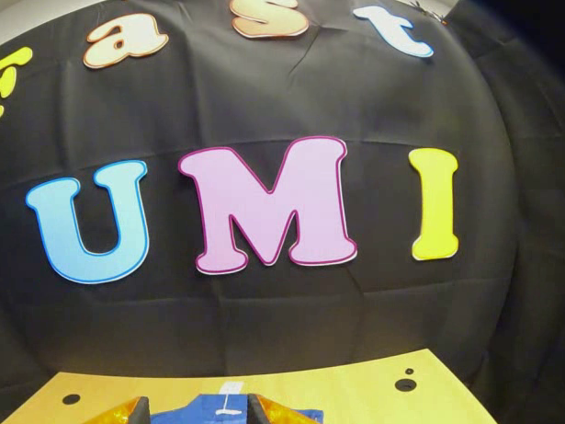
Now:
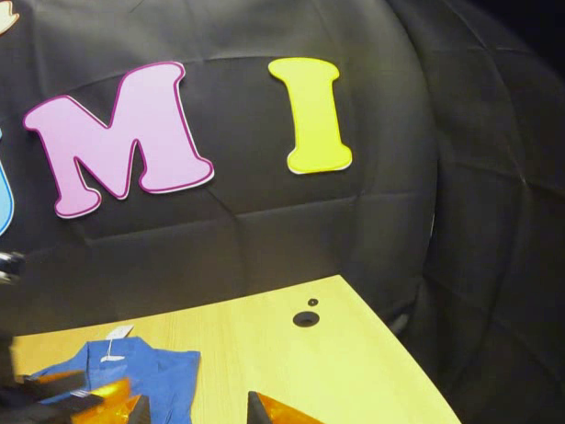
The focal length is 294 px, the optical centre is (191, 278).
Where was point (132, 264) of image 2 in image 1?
[260, 325]
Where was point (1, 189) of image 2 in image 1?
[137, 228]
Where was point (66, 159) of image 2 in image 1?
[220, 215]
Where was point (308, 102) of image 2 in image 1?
[434, 193]
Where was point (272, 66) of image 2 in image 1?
[412, 155]
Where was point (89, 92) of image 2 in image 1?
[254, 150]
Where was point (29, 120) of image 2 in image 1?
[186, 164]
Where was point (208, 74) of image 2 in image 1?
[362, 155]
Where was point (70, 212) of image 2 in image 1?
[212, 269]
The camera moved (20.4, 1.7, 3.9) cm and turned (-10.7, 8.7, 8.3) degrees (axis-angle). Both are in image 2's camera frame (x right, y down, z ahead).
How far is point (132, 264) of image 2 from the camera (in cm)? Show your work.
Same point in image 1: (260, 325)
Lens distortion: too large to triangulate
Depth ≈ 67.8 cm
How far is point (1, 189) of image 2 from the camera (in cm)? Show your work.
Same point in image 1: (137, 228)
Lens distortion: too large to triangulate
Depth ≈ 56.2 cm
